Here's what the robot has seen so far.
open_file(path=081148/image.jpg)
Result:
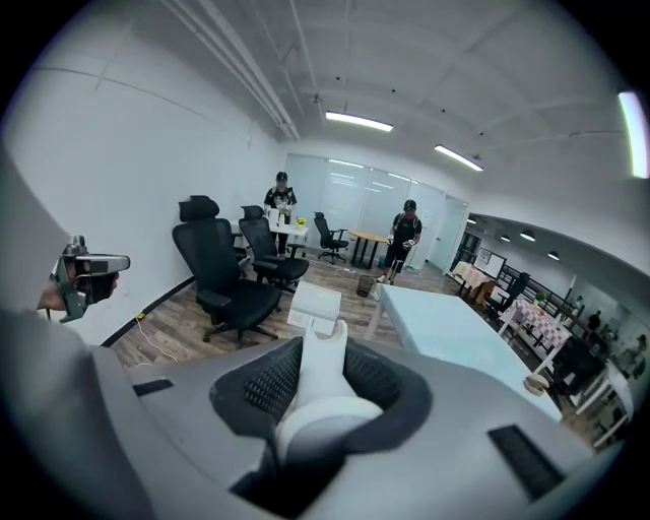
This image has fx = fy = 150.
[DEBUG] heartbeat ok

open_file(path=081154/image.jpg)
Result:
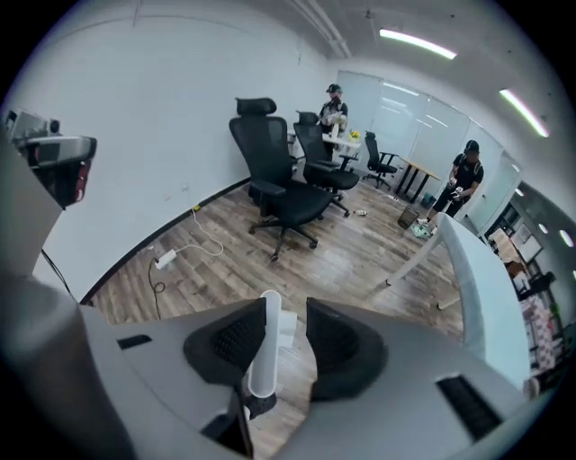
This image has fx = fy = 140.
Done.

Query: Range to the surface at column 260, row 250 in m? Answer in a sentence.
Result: The camera sees the surface at column 260, row 250 at a depth of 1.19 m.
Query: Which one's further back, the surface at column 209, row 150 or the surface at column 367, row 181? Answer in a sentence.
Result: Out of the surface at column 209, row 150 and the surface at column 367, row 181, the one further from the camera is the surface at column 367, row 181.
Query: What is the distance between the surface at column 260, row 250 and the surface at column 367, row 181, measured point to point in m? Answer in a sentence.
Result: The surface at column 260, row 250 and the surface at column 367, row 181 are 2.72 m apart.
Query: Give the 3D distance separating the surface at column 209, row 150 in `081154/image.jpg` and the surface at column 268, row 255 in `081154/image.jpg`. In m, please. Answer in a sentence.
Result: Going straight from the surface at column 209, row 150 in `081154/image.jpg` to the surface at column 268, row 255 in `081154/image.jpg` covers 1.35 m.
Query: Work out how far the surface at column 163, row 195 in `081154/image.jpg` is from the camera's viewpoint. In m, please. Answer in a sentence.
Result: Measured from the camera, the surface at column 163, row 195 in `081154/image.jpg` is 1.06 m away.
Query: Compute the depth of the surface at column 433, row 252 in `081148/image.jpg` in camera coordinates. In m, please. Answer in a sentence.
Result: From where the picture was taken, the surface at column 433, row 252 in `081148/image.jpg` is about 4.46 m away.
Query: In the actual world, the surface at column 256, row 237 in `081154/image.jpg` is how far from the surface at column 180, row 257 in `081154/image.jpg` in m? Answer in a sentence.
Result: Between the surface at column 256, row 237 in `081154/image.jpg` and the surface at column 180, row 257 in `081154/image.jpg`, the distance is 0.75 m.
